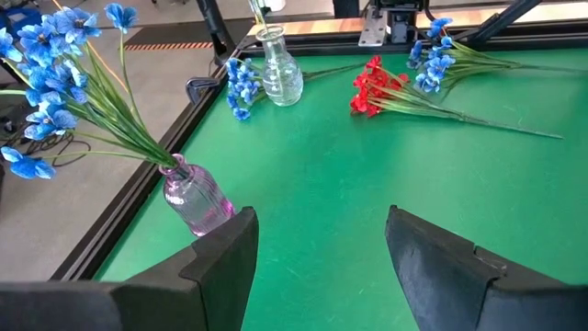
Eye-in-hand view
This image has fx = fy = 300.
Q: Looking down the gripper's axis, how far ahead of the tips is the blue bloom located at (76,22) in m?
A: 0.158 m
Q: Looking down the gripper's axis, how far ahead of the tips is the blue flower located at (29,168) in m?
A: 0.119 m
Q: How far laterally do the gripper fingers have to travel to be aligned with the blue flower located at (29,168) in m?
A: Left: 0.219 m
Q: Is the blue bloom located at (76,22) rightward of where the gripper currently is? Reply YES or NO.
A: NO
